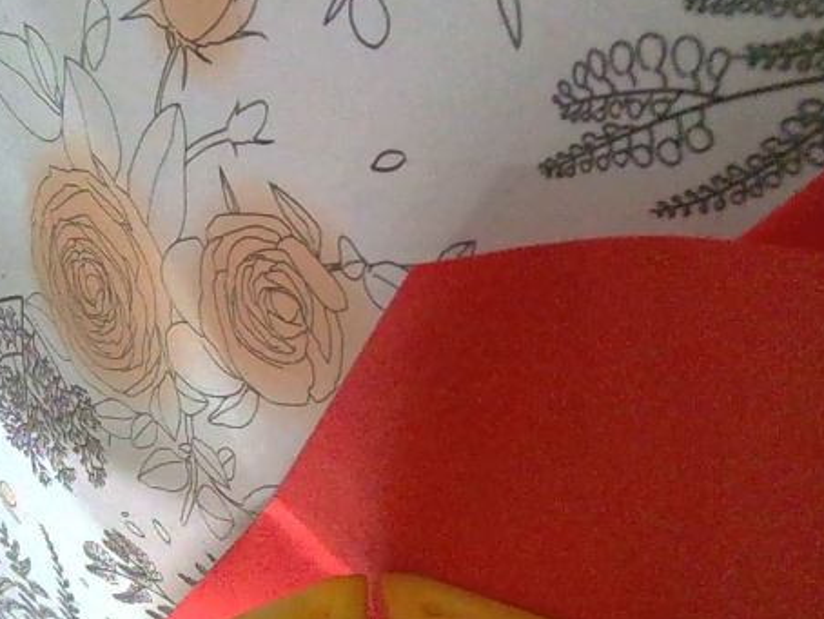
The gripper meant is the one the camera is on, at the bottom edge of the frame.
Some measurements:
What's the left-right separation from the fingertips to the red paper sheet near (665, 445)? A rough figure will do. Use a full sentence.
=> Measured sideways from the fingers, the position of the red paper sheet near (665, 445) is 1 in to the right.
